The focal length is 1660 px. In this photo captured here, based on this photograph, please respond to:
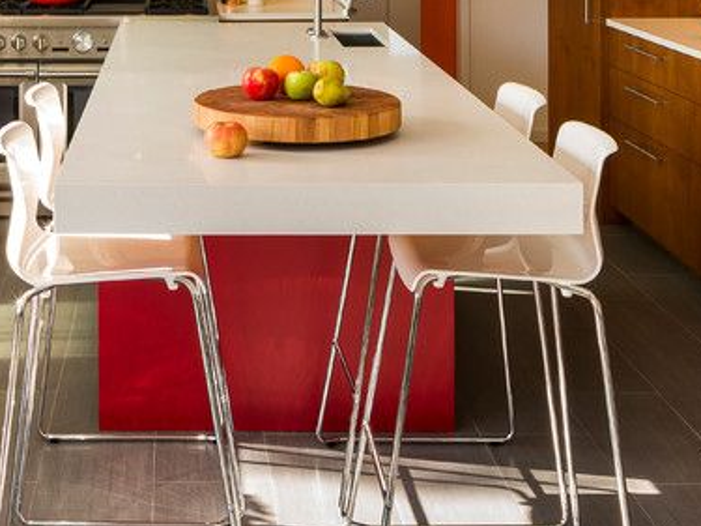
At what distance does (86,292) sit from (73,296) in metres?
0.06

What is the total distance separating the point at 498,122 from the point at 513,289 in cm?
39

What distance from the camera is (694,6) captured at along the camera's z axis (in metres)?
7.24

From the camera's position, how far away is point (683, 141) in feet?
20.8

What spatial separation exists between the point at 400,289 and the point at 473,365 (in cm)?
85

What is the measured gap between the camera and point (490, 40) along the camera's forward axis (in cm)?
953

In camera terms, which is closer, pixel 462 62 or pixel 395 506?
pixel 395 506

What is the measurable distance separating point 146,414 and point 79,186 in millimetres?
1644

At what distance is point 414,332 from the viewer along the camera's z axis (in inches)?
130

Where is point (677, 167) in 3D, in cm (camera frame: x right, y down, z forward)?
(125, -37, 643)

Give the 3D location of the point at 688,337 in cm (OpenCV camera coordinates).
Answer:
(111, 24, 561)

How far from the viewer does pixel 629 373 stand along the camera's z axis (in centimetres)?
520

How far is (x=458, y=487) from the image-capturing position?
164 inches

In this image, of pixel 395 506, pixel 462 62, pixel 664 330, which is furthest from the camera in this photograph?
pixel 462 62

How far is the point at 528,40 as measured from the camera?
954 cm

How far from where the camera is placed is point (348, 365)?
14.7 ft

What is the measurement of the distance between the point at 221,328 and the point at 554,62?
3.99 meters

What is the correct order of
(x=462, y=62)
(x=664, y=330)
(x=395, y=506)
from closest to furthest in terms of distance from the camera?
(x=395, y=506) → (x=664, y=330) → (x=462, y=62)

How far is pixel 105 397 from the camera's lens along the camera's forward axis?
4.52 meters

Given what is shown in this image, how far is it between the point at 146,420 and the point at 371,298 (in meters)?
0.88

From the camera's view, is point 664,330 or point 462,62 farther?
point 462,62

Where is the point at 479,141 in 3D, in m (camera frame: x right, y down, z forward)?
(0.28, -0.26, 3.58)
